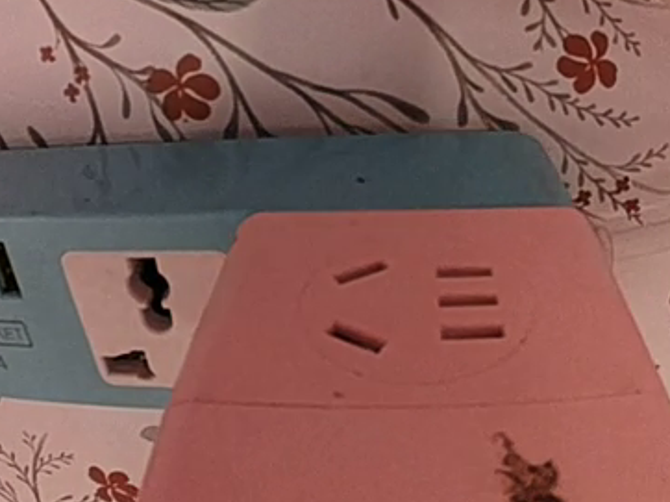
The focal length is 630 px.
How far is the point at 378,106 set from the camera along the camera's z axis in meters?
0.131

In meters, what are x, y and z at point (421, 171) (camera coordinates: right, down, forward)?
(0.016, -0.015, 0.118)

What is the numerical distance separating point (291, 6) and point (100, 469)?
151 mm

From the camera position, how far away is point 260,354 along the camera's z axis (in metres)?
0.074

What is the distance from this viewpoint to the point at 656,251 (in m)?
0.144

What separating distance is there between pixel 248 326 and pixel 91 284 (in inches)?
2.05

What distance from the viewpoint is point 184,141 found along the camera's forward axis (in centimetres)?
13.6

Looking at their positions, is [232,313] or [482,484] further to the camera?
[232,313]

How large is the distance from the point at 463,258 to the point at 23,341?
0.311ft

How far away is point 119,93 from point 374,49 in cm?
5.7

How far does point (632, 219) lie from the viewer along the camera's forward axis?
140mm

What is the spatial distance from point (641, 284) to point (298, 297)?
106mm

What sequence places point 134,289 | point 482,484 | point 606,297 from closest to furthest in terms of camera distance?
point 482,484 < point 606,297 < point 134,289

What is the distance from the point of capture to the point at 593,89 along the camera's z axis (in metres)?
0.127

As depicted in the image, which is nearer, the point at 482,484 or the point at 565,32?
the point at 482,484

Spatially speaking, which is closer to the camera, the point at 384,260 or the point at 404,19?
the point at 384,260

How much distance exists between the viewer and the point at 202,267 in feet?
0.370

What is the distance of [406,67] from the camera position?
0.127m

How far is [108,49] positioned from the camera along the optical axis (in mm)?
128

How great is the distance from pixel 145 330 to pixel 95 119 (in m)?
0.050

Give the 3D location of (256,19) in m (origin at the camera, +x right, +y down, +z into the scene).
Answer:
(-0.017, -0.047, 0.124)

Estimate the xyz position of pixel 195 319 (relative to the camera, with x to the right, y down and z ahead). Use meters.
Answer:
(-0.027, 0.013, 0.118)

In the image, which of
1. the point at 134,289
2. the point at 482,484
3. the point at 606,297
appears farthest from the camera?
the point at 134,289
